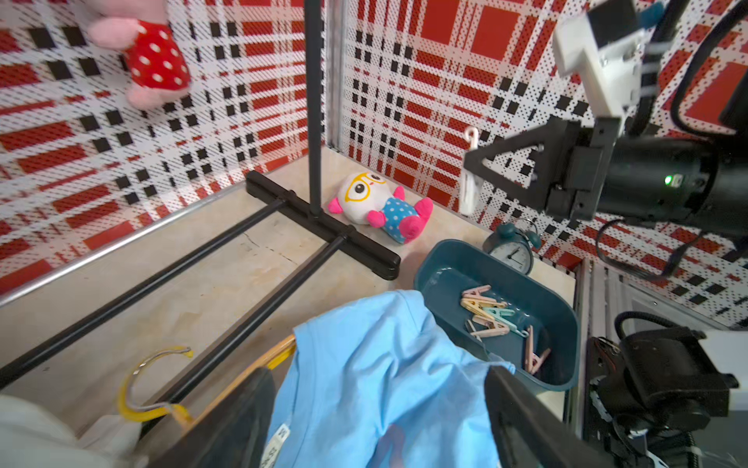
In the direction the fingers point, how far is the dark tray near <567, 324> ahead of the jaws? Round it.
10 inches
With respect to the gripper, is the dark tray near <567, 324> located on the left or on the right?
right
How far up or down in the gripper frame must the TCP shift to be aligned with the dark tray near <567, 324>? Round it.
down by 9 inches
